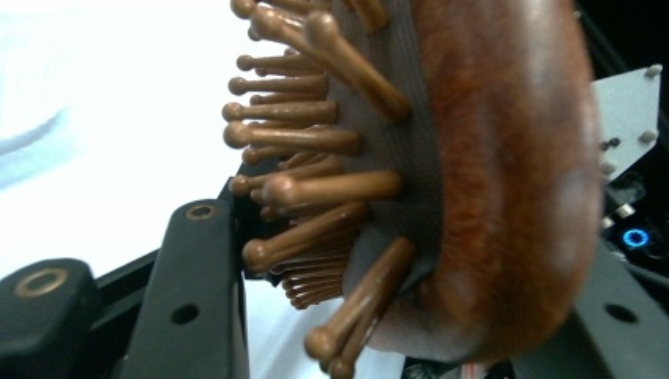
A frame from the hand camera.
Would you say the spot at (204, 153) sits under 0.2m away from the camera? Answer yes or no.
no
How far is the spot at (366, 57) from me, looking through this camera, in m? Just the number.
0.074
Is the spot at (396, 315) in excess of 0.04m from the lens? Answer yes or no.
yes
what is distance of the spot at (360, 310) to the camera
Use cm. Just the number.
6.5
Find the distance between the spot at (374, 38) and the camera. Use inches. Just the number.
2.8
